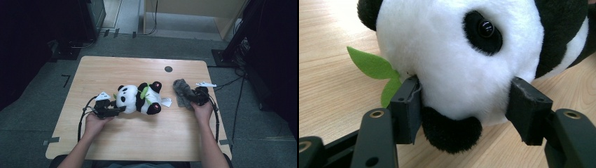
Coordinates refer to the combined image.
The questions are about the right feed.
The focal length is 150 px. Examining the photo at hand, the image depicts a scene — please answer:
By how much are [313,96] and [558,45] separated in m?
0.189

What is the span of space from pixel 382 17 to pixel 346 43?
97 mm

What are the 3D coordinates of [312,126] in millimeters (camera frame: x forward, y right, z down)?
(114, -103, 32)

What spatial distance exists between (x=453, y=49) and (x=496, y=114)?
44mm

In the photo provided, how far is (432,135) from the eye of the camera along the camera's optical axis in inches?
3.15

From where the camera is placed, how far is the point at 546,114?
6.5 cm

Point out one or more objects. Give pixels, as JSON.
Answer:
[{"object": "green felt leaf", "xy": [374, 68]}]

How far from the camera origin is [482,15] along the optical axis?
0.245ft

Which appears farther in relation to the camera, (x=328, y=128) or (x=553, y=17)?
(x=328, y=128)

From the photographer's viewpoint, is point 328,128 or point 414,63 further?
point 328,128

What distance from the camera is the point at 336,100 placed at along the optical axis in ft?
0.424

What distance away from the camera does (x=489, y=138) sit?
149 mm

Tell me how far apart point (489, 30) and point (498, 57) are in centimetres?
1.4

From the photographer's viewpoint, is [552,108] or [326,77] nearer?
[326,77]

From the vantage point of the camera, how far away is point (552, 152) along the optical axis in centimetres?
6.1

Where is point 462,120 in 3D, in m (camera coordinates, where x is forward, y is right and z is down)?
(0.084, 0.008, 0.020)

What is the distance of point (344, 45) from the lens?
0.161 meters

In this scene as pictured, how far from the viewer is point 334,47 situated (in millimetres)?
156
